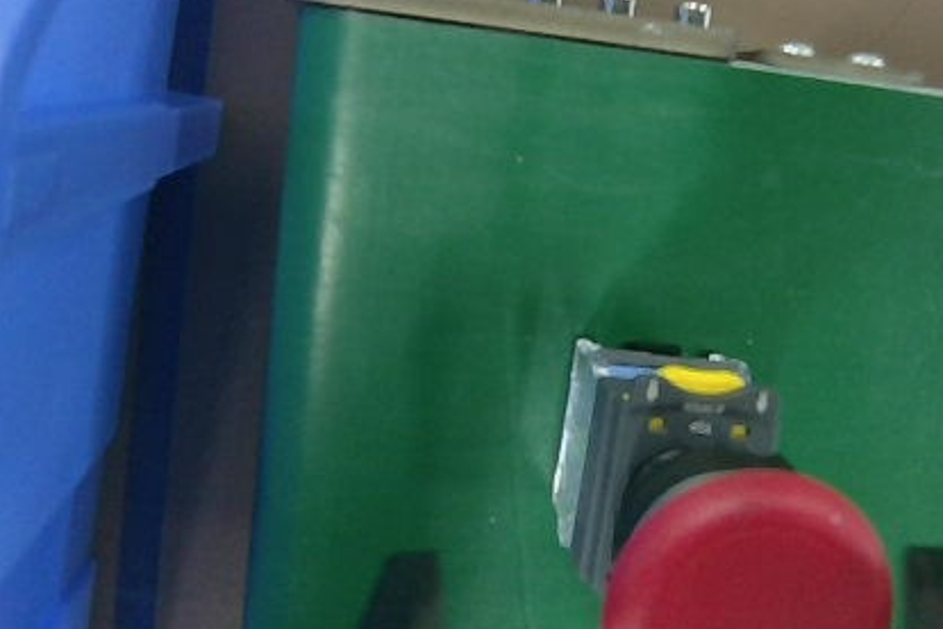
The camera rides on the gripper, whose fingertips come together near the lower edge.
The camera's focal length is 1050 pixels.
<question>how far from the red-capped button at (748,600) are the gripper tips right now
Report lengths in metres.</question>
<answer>0.025 m</answer>
